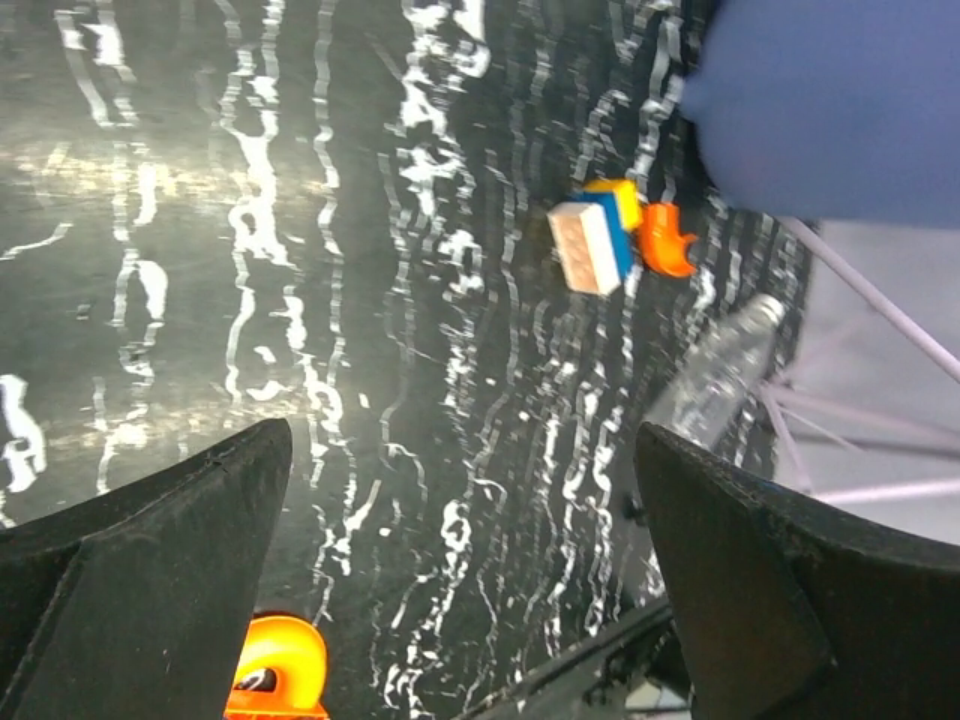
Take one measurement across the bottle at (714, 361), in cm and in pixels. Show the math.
True span: about 7.0 cm
Opposite edges: (693, 346), (753, 389)
Span in the image = sqrt((753 - 693)^2 + (389 - 346)^2) = 74 px
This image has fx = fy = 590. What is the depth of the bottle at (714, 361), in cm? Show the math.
Depth = focal length * true span / span in the image = 590 * 7.0 / 74 = 55.8 cm
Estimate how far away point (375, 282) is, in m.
0.346
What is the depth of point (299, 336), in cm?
32.3
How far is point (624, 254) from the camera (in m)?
0.435
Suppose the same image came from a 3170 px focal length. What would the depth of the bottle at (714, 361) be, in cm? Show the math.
Depth = focal length * true span / span in the image = 3170 * 7.0 / 74 = 299.9 cm
